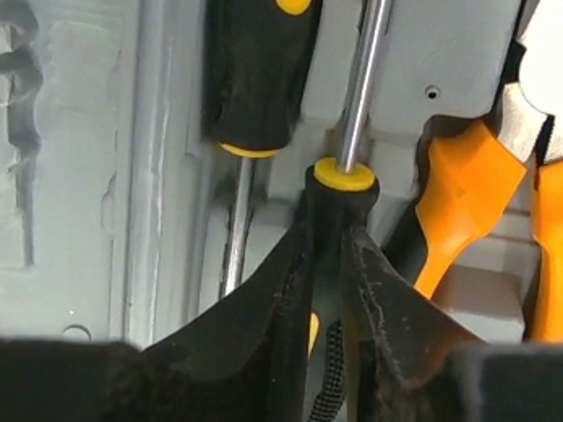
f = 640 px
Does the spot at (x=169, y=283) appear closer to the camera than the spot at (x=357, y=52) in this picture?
No
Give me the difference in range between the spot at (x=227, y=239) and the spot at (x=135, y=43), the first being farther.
1.2 inches
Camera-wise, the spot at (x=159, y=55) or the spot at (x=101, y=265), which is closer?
The spot at (x=159, y=55)
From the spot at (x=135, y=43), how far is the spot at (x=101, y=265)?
2.8 inches
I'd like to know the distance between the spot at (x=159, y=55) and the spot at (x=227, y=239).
2.1 inches
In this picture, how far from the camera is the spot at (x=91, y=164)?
6.6 inches
